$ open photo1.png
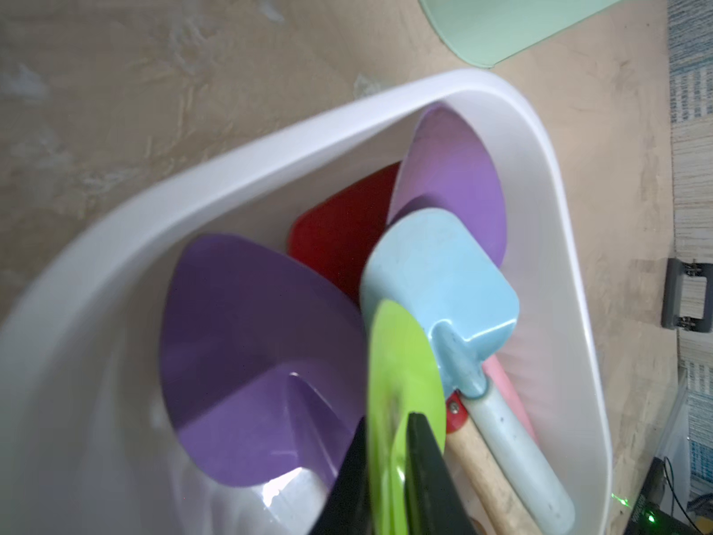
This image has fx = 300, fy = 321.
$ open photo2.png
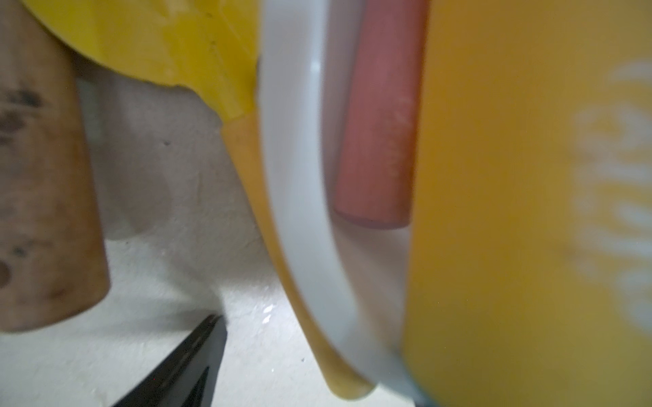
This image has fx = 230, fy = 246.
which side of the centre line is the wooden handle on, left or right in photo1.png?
right
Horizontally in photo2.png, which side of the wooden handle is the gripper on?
right
